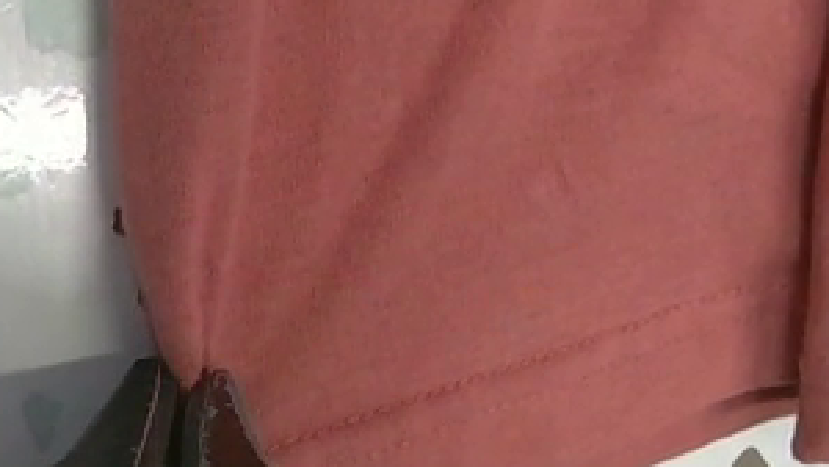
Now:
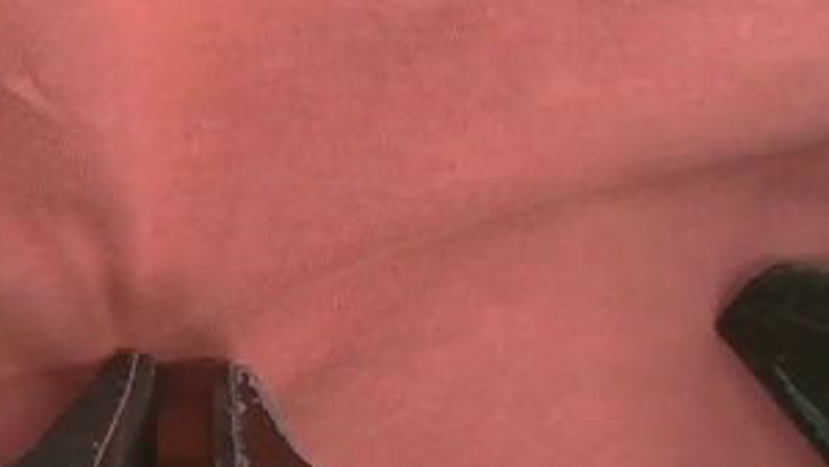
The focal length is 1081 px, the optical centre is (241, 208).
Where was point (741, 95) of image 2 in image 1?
out of view
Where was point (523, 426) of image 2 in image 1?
out of view
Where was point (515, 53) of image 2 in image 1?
out of view
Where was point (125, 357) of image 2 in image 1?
moved
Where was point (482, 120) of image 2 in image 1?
out of view
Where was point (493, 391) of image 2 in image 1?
out of view
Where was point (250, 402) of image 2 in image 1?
on the gripper
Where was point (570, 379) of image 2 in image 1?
out of view
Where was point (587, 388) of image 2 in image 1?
out of view
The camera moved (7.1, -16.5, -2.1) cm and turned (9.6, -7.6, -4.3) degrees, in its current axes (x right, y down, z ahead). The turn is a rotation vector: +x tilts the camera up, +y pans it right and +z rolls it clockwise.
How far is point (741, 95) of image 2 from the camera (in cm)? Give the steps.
In image 1: out of view, so can't triangulate
Depth by eye ≈ 15.6 cm
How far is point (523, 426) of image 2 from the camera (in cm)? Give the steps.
In image 1: out of view, so can't triangulate
Depth by eye ≈ 16.2 cm
